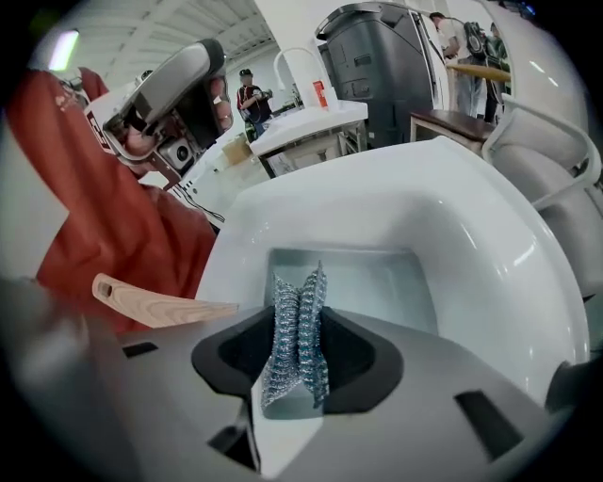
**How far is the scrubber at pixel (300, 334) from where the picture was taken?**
The depth is 8.3 cm.

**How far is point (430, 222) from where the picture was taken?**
The depth is 13.2 cm.

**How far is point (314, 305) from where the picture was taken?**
The depth is 9.2 cm.

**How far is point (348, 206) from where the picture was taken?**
The depth is 16.8 cm.

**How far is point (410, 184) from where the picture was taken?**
The depth is 14.4 cm.

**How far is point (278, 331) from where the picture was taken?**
The depth is 8.4 cm.

